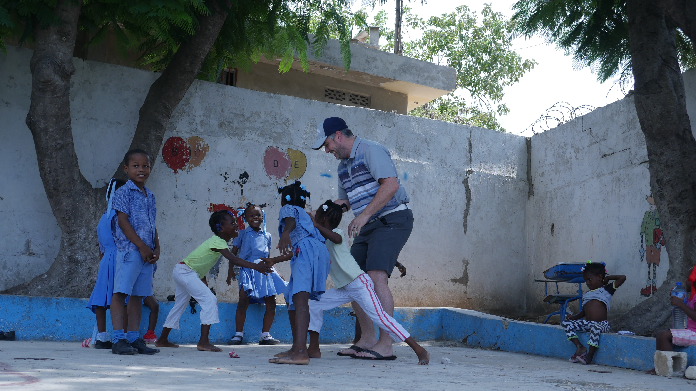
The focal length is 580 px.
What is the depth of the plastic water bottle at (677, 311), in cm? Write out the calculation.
Opposite edges: (678, 281), (678, 328)
Actual size ≈ 36.2 cm
Size in pixels = 328 - 281 = 47 px
Depth = focal length · actual size / size in pixels = 580 · 36.2 / 47 = 446.7 cm
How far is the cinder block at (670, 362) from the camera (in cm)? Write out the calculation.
Opposite edges: (654, 362), (687, 362)
Actual size ≈ 22.8 cm
Size in pixels = 687 - 654 = 33 px
Depth = focal length · actual size / size in pixels = 580 · 22.8 / 33 = 400.7 cm
